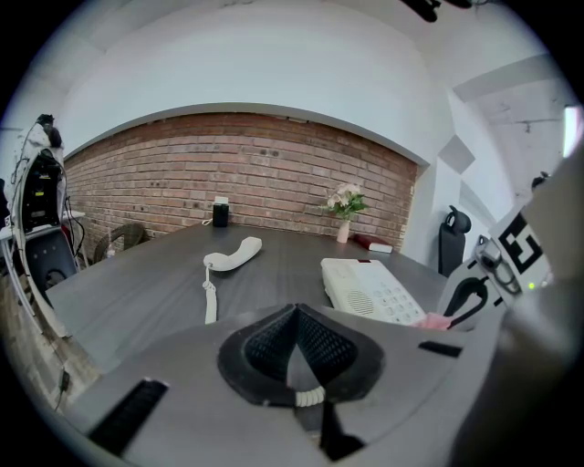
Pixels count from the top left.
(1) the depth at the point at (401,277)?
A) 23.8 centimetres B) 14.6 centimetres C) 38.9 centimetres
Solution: C
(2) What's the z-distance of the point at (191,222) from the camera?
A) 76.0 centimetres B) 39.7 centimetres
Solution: A
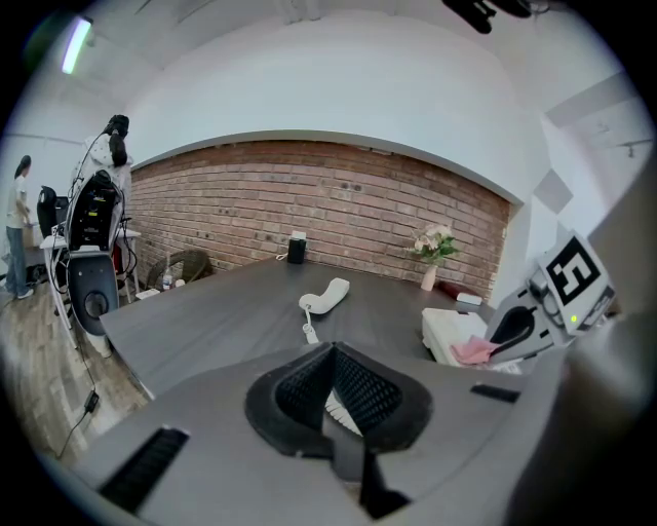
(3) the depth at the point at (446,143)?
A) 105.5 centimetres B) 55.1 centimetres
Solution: B
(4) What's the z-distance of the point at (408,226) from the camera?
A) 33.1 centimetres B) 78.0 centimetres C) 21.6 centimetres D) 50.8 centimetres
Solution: B
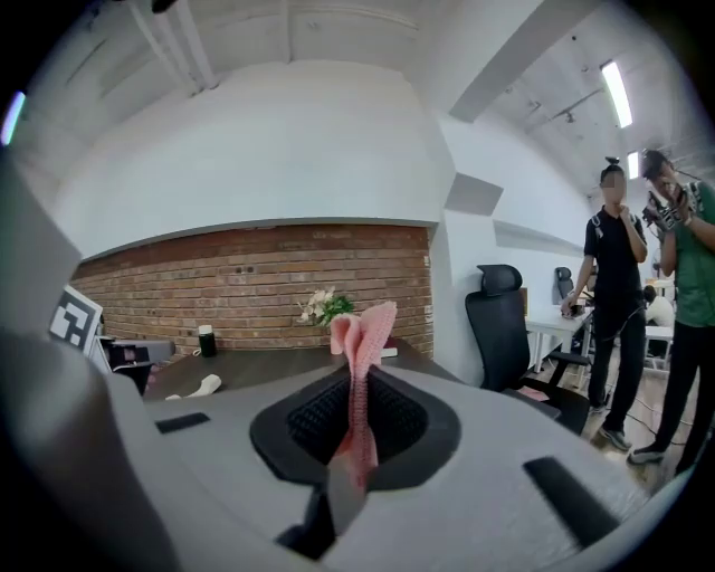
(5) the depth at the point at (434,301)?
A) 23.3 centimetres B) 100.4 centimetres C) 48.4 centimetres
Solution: B
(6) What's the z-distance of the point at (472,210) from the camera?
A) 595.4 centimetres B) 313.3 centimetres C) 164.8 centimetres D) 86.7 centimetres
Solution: D
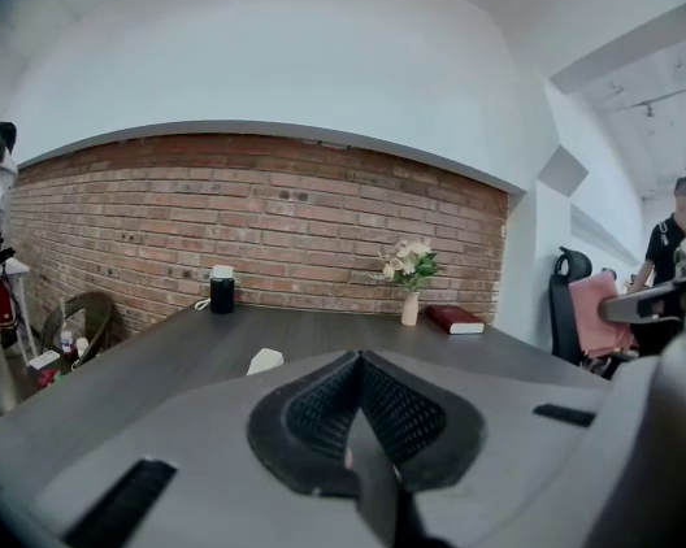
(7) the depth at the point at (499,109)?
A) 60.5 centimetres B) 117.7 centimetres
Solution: A
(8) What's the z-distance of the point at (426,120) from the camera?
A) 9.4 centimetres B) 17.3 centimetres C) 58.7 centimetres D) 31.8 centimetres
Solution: C
